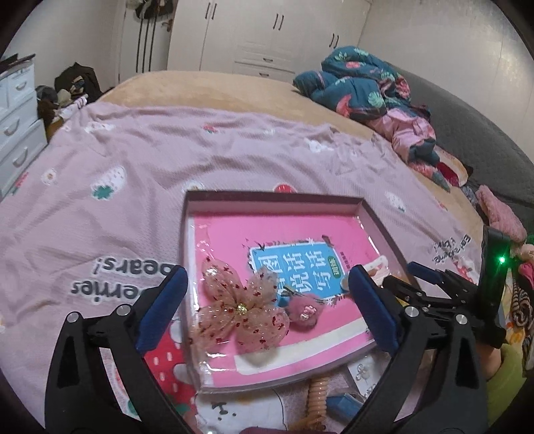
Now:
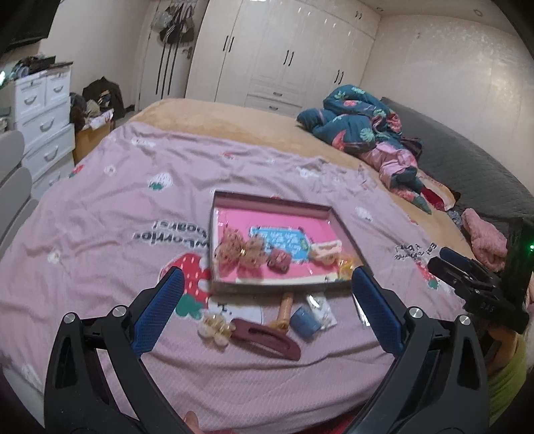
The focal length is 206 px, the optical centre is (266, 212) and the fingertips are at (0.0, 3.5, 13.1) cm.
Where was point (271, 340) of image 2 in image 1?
out of view
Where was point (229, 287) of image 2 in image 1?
[225, 390]
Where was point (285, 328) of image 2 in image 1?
[320, 425]
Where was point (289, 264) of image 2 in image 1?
[318, 313]
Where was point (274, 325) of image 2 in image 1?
[303, 425]
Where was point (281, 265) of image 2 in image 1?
[308, 322]
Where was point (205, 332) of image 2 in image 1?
out of view
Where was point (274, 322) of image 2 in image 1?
[303, 420]
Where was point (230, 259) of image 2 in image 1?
[220, 336]
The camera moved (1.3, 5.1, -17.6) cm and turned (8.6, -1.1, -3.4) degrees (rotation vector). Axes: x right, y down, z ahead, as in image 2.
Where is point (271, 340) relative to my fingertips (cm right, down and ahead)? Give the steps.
Same point in image 1: out of view, so can't triangulate
Estimated depth: about 23.0 cm
Right of the camera: about 0.6 cm
Down from the camera: about 16.6 cm
From the fingertips = (right, down, depth) - fingertips = (0.6, 16.6, 23.0) - (0.0, 3.5, 13.1) = (0.6, 13.1, 9.9) cm
Between the fingers? no
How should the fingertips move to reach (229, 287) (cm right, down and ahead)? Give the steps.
Same point in image 1: (225, 390)
Lens distortion: too large to triangulate
Estimated depth: about 26.9 cm
Right of the camera: about -5.2 cm
Down from the camera: about 10.4 cm
From the fingertips = (right, down, depth) - fingertips = (-5.2, 10.4, 26.9) - (0.0, 3.5, 13.1) = (-5.2, 6.9, 13.8) cm
Between the fingers? no
